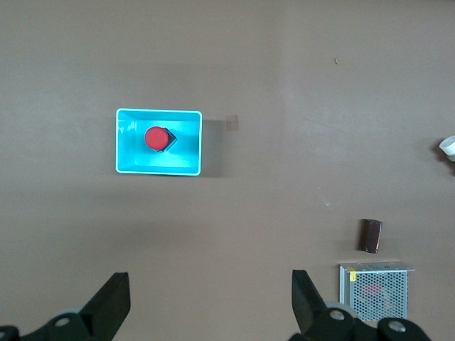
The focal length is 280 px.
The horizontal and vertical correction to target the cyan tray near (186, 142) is 7.3 centimetres to the left and 8.9 centimetres up.
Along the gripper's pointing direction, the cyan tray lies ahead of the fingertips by 37.2 centimetres.
